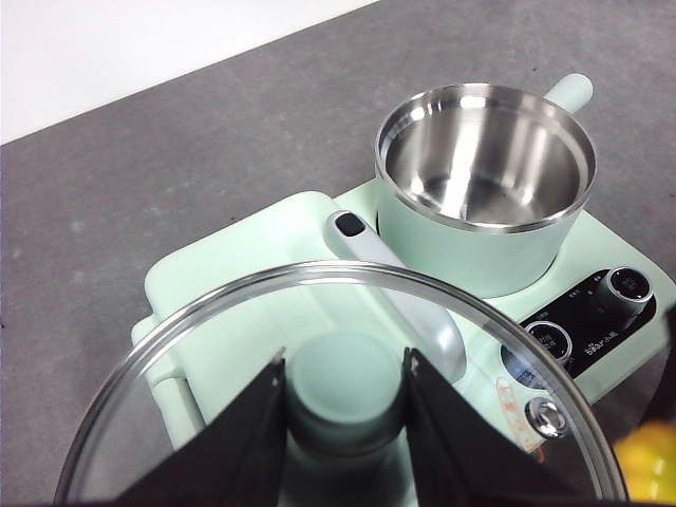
Query: Which is more close to camera, the surface at (454, 433) or the small steamer at (486, 202)?
Result: surface at (454, 433)
Query: Which is more close to camera, the surface at (390, 81) or the surface at (78, 356)?
Result: surface at (78, 356)
Query: Which is more close to camera, the surface at (483, 395) or the surface at (375, 41)?
Result: surface at (483, 395)
Query: Which is more close to camera, the surface at (151, 335) or the surface at (92, 230)?
Result: surface at (151, 335)
Query: How far are the small steamer at (486, 202) and the surface at (78, 356) from each other? (in centimetres) Round it. Number only.
Result: 38
